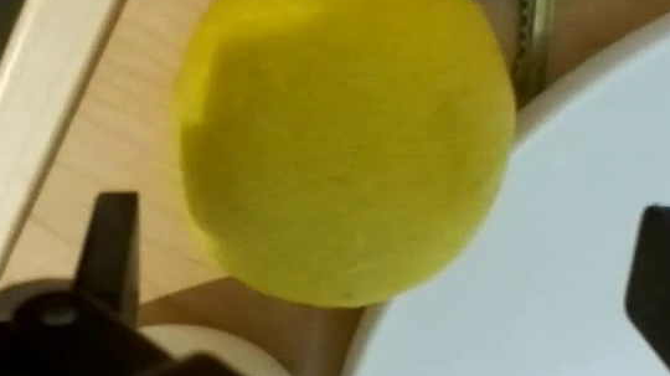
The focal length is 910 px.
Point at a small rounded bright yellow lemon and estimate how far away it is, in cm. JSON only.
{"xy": [341, 92], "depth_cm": 17.1}
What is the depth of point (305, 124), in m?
0.17
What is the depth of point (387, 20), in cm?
17.1
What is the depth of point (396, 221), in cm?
17.8
